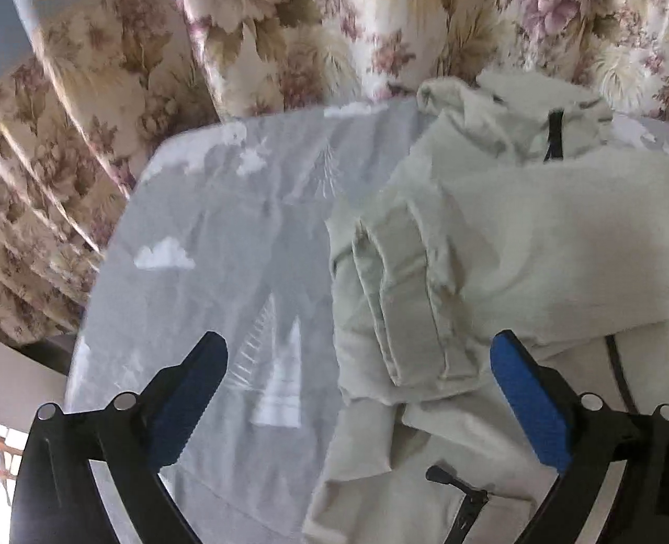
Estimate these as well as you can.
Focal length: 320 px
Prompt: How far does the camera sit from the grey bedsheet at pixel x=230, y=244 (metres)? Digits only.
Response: 0.282

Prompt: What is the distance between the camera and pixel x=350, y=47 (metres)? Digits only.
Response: 0.335

